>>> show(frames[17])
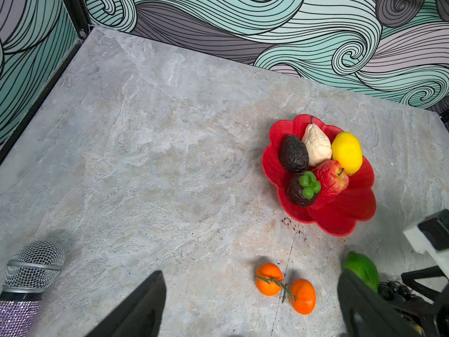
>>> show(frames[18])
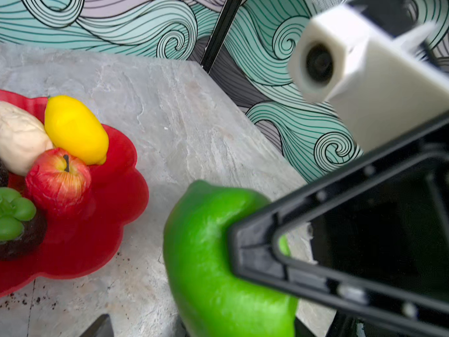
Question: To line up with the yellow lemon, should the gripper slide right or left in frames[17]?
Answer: right

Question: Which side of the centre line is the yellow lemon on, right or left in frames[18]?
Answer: left

